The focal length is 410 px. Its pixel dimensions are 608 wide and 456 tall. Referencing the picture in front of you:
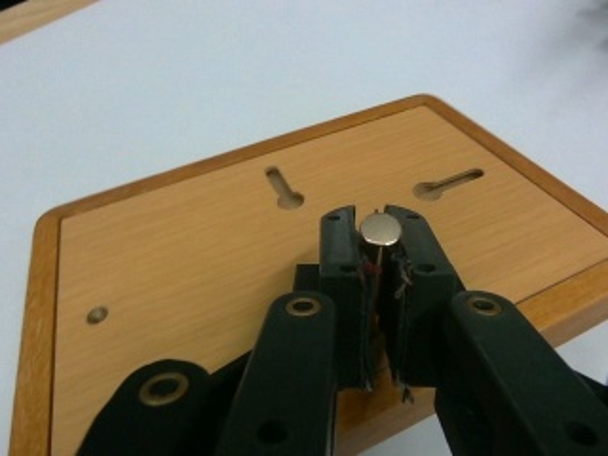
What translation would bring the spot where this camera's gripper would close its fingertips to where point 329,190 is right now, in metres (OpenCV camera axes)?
(-0.006, -0.023, 0.061)

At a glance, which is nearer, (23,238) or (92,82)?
(23,238)

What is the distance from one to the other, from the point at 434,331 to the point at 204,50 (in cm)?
23.6

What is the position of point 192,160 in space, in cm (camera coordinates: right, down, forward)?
(-5.4, -3.3, 20.7)

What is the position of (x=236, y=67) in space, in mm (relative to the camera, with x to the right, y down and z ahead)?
(-39, -94, 244)

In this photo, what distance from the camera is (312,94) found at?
225mm

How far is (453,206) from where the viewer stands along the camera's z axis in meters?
0.162

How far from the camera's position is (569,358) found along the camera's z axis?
0.138 meters

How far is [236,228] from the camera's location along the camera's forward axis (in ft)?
0.549

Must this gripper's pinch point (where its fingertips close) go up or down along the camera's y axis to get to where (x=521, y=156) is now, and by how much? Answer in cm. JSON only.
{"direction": "up", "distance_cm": 3.9}

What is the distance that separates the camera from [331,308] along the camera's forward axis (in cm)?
7.1

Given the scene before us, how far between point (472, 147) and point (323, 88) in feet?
0.291

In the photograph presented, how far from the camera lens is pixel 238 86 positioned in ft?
0.770

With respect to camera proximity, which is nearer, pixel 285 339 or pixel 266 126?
pixel 285 339

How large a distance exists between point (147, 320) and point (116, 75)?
0.561 feet

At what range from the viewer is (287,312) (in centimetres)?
7.1

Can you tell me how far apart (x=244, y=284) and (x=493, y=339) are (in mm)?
97

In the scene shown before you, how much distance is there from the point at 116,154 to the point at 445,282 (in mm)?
190

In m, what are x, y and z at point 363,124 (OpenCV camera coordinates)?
(0.029, -0.050, 0.198)

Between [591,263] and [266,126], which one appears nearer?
[591,263]

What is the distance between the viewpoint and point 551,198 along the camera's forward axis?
157 millimetres

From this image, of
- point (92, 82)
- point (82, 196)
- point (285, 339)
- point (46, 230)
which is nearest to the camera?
point (285, 339)

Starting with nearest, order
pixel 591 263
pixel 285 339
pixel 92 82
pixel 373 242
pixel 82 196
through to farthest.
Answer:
pixel 285 339 < pixel 373 242 < pixel 591 263 < pixel 82 196 < pixel 92 82

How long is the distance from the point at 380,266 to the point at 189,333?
7.2 cm

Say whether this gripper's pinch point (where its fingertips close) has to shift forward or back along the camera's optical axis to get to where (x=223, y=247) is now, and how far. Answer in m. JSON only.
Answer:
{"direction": "forward", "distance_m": 0.050}

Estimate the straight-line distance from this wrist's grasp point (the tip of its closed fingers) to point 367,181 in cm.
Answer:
6.9

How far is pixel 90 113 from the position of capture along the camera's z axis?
0.770ft
